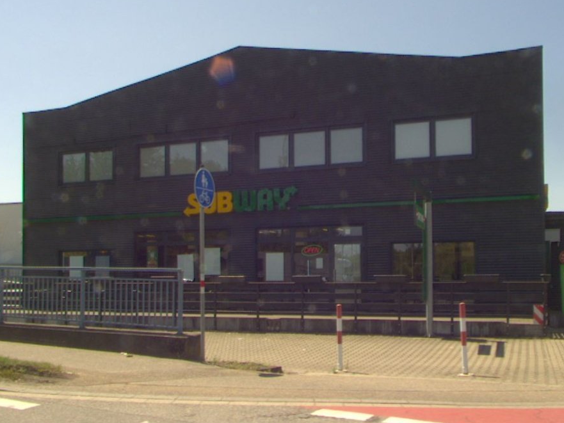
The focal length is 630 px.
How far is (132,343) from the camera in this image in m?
10.3

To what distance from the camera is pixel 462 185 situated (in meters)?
17.7

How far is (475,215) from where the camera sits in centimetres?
1751

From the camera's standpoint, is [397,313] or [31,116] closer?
[397,313]

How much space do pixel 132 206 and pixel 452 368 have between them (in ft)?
47.1

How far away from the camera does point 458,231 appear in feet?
57.8

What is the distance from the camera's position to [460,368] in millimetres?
9920

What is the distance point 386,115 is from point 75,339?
1130 centimetres

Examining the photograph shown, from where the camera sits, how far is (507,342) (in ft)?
44.1

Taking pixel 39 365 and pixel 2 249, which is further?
pixel 2 249

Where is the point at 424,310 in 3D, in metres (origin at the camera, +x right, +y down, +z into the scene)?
(3.43, 2.28, 14.93)

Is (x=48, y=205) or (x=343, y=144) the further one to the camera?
(x=48, y=205)

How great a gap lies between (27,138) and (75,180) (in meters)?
2.62

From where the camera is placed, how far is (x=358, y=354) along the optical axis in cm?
1196

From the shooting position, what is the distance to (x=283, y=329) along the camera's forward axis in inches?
638

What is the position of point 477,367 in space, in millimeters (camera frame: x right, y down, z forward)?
(3146, 2414, 9944)

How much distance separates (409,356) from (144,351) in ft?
16.1

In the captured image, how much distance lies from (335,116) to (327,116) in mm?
242

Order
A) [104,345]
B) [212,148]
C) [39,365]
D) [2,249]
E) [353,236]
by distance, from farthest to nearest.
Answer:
[2,249], [353,236], [212,148], [104,345], [39,365]

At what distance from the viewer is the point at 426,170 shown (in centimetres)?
1813

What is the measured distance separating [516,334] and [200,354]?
7.85 metres

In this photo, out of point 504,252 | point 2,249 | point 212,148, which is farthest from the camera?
point 2,249

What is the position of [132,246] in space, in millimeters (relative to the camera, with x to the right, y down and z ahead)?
(-5109, 1139, 21644)
